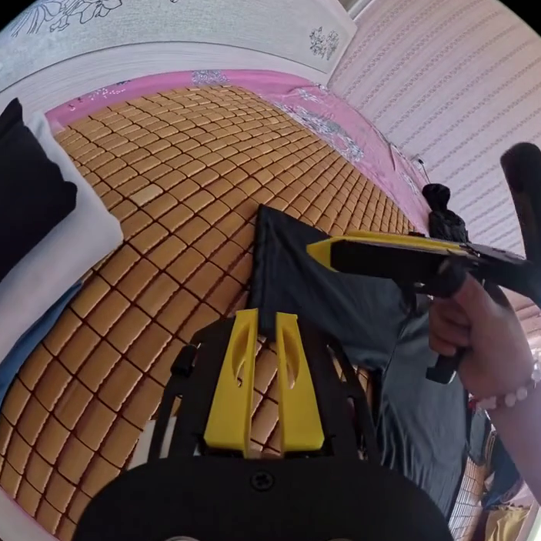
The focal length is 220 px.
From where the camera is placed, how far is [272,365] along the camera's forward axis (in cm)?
17.2

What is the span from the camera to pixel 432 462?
0.660ft

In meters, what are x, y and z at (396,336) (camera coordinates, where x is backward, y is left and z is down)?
(-0.267, -0.180, 0.087)

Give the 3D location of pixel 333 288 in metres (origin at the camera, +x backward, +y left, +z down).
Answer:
(-0.253, -0.075, 0.019)

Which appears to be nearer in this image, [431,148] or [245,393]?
[245,393]

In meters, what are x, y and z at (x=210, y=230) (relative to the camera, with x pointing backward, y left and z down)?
(-0.214, 0.060, -0.041)

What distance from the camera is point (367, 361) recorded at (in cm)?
22.1

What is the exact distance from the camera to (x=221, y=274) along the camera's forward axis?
19.4 centimetres

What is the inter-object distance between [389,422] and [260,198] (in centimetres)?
32.5

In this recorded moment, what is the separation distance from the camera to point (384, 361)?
23.3cm

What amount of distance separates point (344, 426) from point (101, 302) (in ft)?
0.581

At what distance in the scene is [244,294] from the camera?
0.641ft

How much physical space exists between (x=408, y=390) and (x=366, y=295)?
150 mm

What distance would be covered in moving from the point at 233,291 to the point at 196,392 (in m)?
0.128

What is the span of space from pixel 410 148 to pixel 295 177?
4.049ft

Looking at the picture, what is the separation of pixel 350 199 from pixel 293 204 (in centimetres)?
16.3

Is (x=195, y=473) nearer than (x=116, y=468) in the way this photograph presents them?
Yes

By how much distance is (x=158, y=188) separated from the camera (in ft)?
0.693

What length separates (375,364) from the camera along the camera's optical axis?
8.82 inches

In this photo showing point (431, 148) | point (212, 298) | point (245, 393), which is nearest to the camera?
point (245, 393)

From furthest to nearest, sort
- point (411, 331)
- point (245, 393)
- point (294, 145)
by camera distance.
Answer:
1. point (294, 145)
2. point (411, 331)
3. point (245, 393)

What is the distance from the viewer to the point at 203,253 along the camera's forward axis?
197mm

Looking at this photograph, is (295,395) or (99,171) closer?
(295,395)
